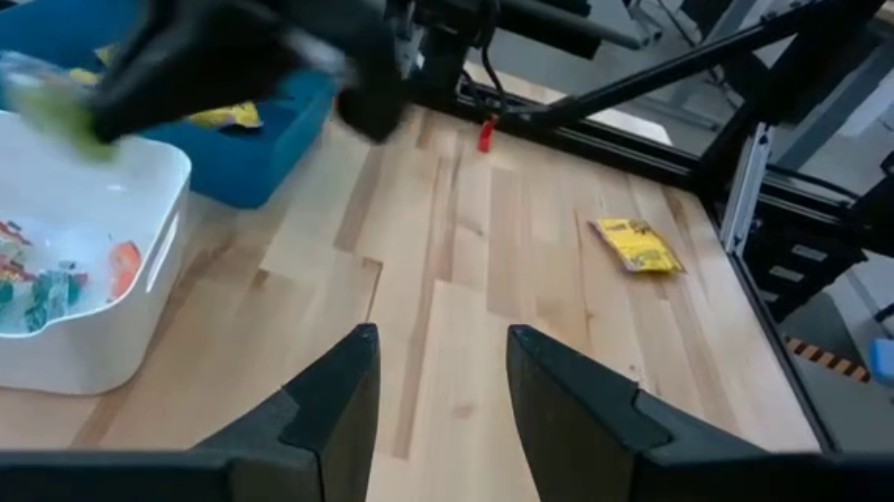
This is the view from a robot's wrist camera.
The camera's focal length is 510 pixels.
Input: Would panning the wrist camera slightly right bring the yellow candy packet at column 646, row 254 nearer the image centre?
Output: Yes.
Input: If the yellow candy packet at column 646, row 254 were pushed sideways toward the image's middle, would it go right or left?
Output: Left.
